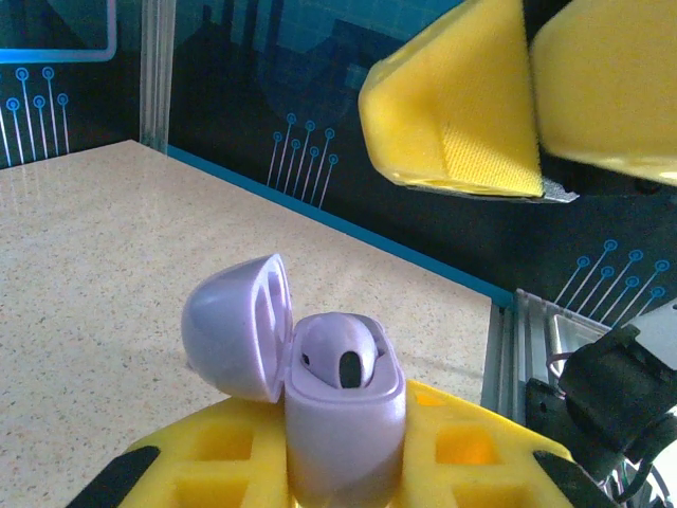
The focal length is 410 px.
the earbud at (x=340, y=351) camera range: 68 mm.
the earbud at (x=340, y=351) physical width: 13 mm.
